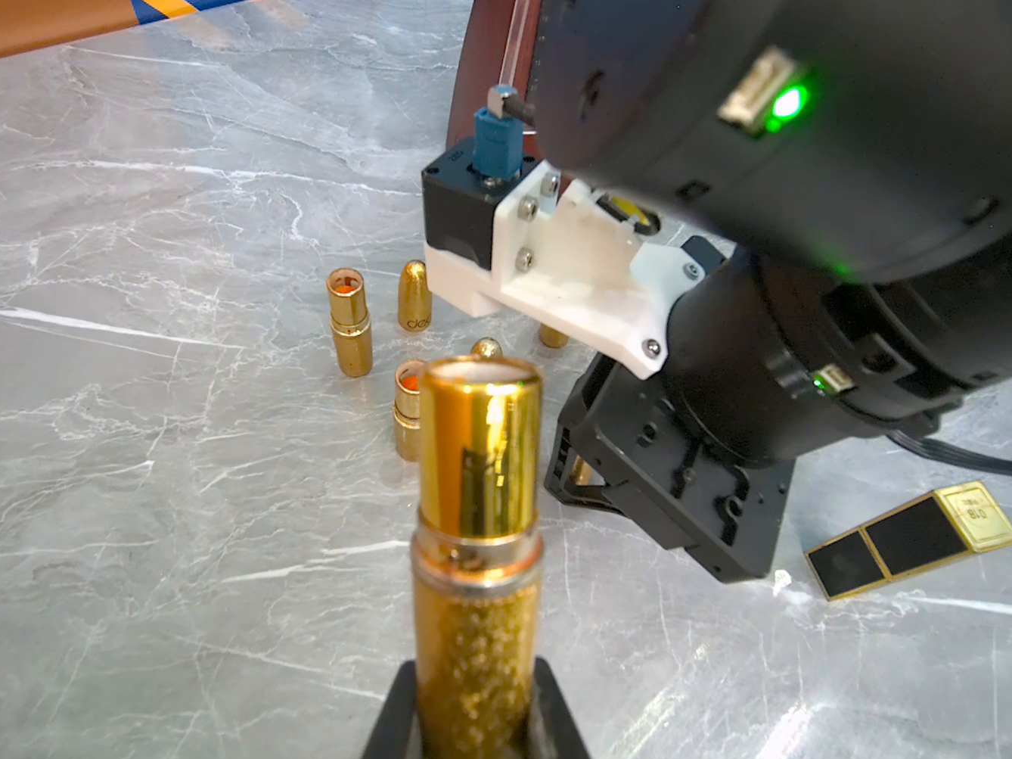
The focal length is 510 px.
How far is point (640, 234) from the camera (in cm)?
15.7
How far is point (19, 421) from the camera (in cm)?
23.9
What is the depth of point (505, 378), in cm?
6.4
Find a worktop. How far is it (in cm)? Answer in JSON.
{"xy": [40, 502], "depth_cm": 22.2}
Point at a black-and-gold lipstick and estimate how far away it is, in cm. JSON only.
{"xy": [913, 537], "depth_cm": 19.7}
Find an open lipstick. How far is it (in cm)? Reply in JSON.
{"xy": [349, 322], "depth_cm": 23.7}
